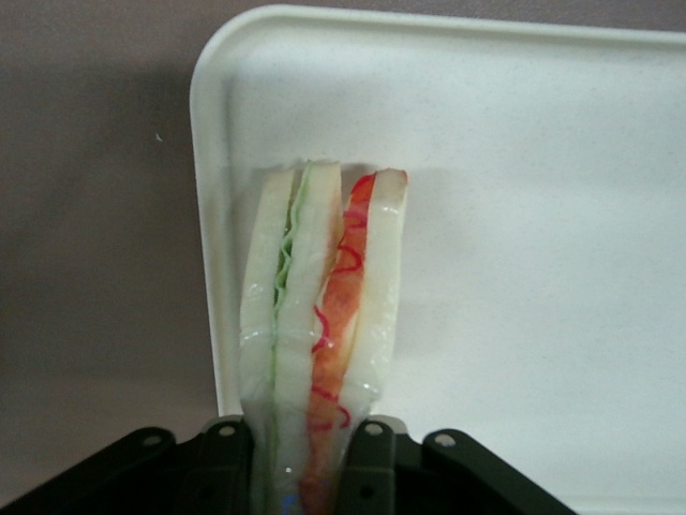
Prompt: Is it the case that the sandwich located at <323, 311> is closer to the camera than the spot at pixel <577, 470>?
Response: yes

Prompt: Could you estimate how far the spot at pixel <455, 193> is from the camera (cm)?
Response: It's roughly 17.8 centimetres from the lens.

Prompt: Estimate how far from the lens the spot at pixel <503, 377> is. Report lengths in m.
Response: Roughly 0.219 metres from the viewpoint.

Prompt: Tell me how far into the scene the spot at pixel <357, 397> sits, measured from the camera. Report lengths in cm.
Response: It's about 11.2 centimetres away.

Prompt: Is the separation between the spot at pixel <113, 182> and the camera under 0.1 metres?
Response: no

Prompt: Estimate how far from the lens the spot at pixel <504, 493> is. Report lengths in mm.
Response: Somewhere near 91 millimetres.

